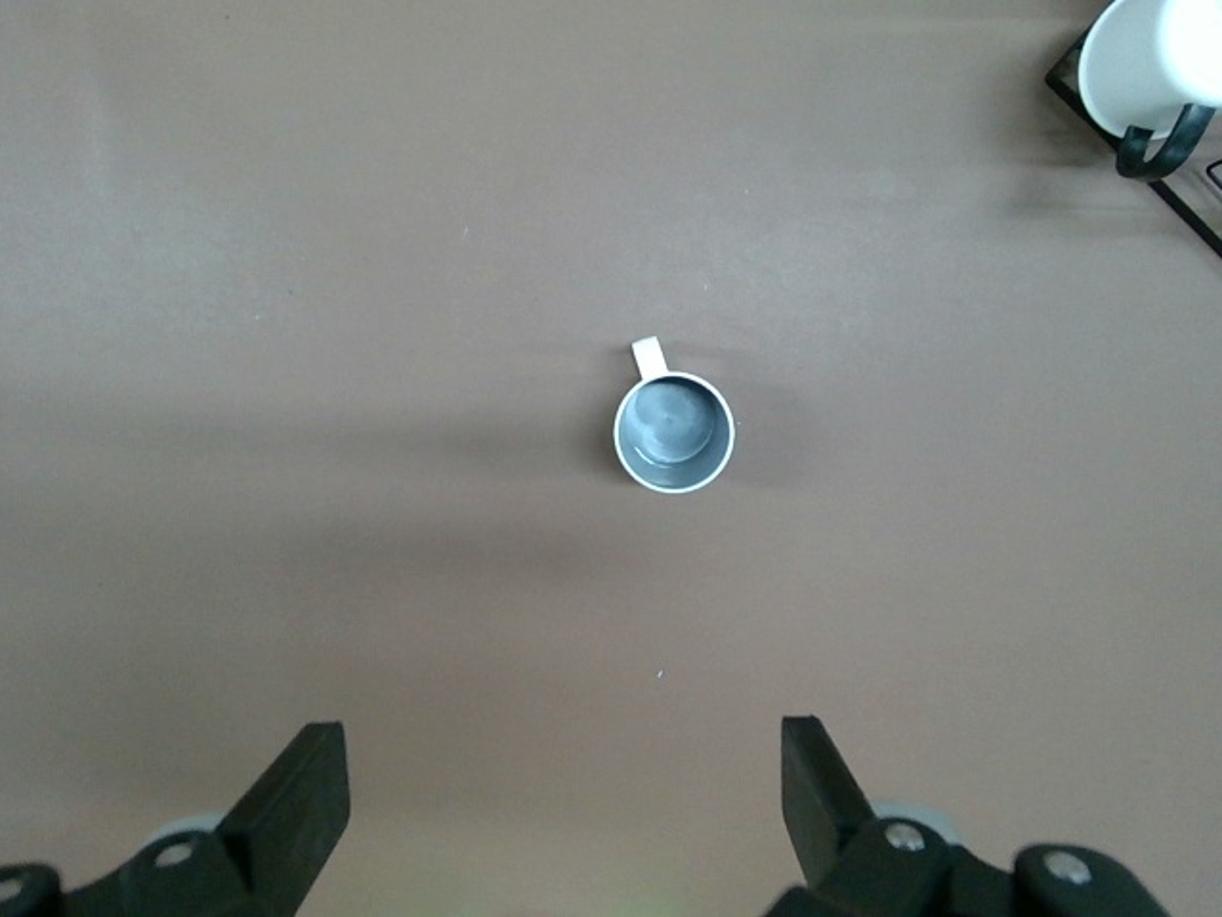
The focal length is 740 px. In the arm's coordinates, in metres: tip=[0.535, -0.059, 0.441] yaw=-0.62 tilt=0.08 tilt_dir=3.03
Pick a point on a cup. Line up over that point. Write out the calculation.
Cup: at (673, 421)
Spot straight below the gripper: (633, 456)
Error right in the picture ≈ 0.031 m
Error up in the picture ≈ 0.024 m
Picture right, in the arm's axes = (cos(yaw), sin(yaw)) = (cos(-0.62), sin(-0.62)) = (0.814, -0.581)
Picture up, in the arm's axes = (-sin(yaw), cos(yaw)) = (0.581, 0.814)
Move = error right * picture right + error up * picture up = 0.031 * (0.814, -0.581) + 0.024 * (0.581, 0.814) = (0.039, 0.002) m
Goal = tip + move = (0.535, -0.059) + (0.039, 0.002) = (0.574, -0.057) m
Distance to move = sqrt(0.039^2 + 0.002^2) = 0.039 m
Lined up to begin with (within 0.02 m)? 0.039 >= 0.02, so no
